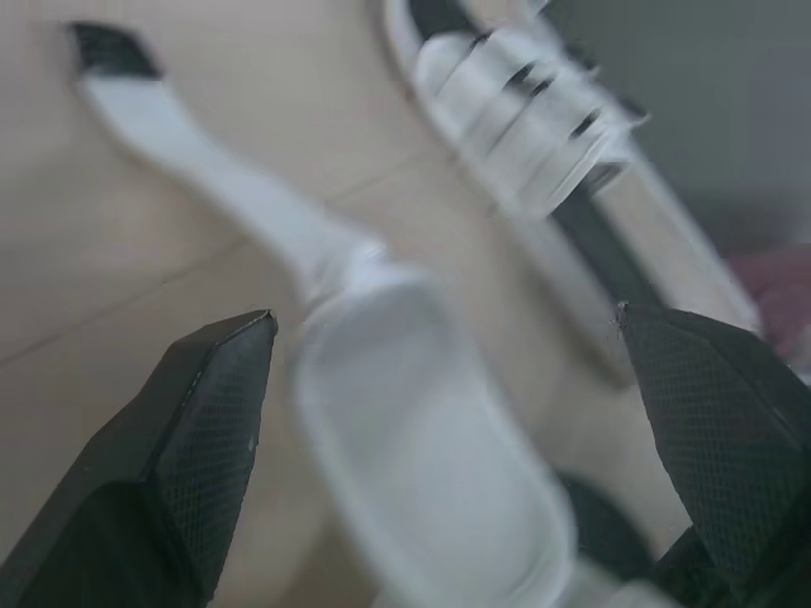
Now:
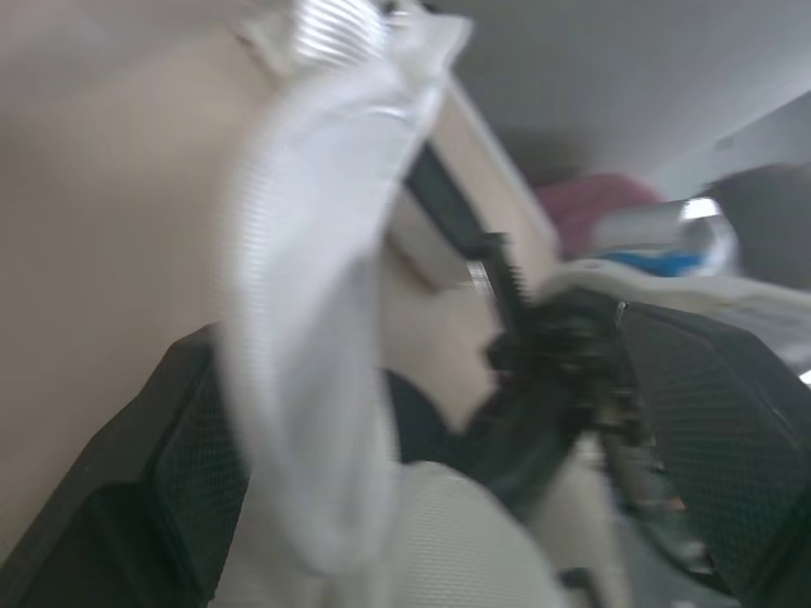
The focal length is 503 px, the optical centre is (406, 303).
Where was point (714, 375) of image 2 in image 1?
on the gripper
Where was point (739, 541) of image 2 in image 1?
on the gripper
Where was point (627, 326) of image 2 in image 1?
on the gripper
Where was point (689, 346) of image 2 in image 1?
on the gripper
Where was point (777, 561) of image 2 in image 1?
on the gripper
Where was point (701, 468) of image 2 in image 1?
on the gripper
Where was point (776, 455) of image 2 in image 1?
on the gripper
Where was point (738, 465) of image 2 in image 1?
on the gripper
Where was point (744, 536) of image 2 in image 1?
on the gripper
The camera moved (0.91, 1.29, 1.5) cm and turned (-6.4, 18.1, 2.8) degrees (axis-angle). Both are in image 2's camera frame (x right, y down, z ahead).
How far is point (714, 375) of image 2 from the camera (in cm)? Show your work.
Match in image 1: it moves with the camera, so can't triangulate
Depth ≈ 6.9 cm
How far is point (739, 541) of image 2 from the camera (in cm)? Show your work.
Match in image 1: it moves with the camera, so can't triangulate
Depth ≈ 6.4 cm
